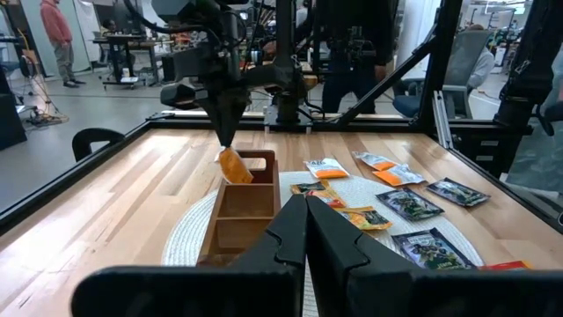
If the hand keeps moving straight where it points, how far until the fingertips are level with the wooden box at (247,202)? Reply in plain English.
9.5 inches along the approach axis.
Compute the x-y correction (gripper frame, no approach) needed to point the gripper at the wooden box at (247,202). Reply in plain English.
The gripper should go 2.3 inches to the left and 5.0 inches down.
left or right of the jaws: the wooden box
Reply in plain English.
Left, I think.
